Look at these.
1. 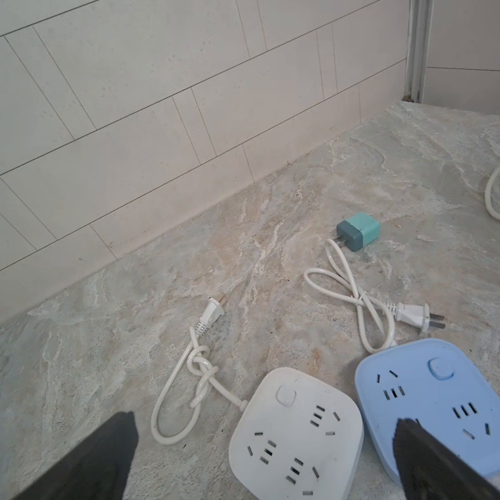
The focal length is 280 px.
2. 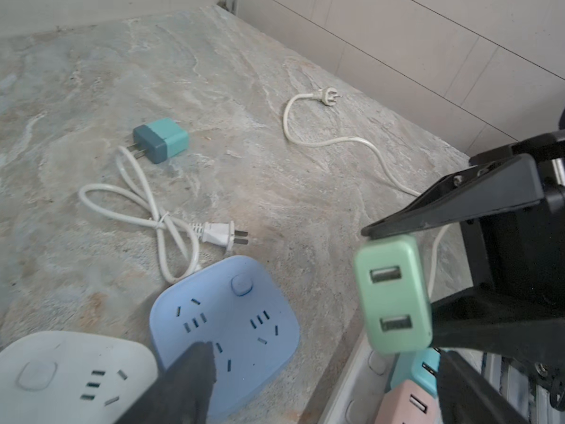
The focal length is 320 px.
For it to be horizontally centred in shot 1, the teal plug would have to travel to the left.
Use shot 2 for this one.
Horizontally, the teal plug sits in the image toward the left.
